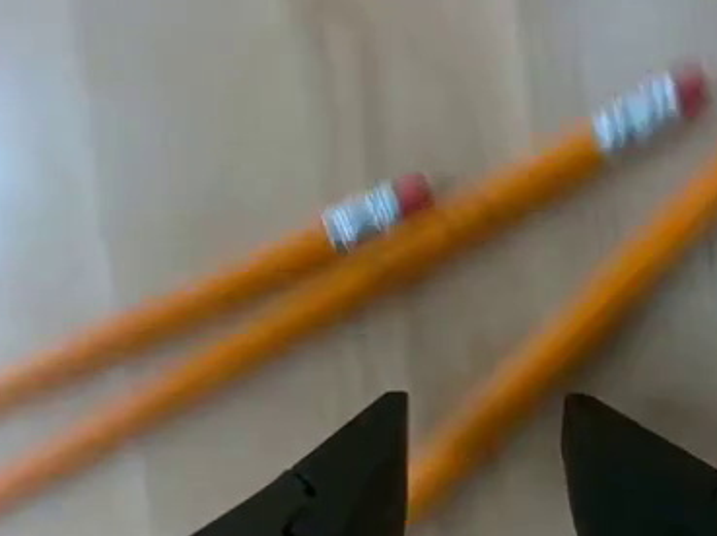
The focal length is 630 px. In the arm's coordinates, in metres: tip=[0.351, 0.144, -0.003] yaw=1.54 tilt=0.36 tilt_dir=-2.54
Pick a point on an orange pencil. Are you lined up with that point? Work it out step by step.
Orange pencil: at (480, 426)
Where the gripper would land: (504, 414)
Error right in the image ~ -0.005 m
Error up in the image ~ -0.002 m
Image right, in the arm's axes = (cos(yaw), sin(yaw)) = (cos(1.54), sin(1.54)) = (0.031, 1.000)
Image up, in the arm's axes = (-sin(yaw), cos(yaw)) = (-1.000, 0.031)
Move = error right * image right + error up * image up = -0.005 * (0.031, 1.000) + (-0.002) * (-1.000, 0.031) = (0.002, -0.005) m
Target = tip + move = (0.351, 0.144) + (0.002, -0.005) = (0.353, 0.139) m
Length of the move = sqrt(0.002**2 + (-0.005)**2) = 0.005 m
Lined up (within 0.02 m)? 0.005 < 0.02, so yes
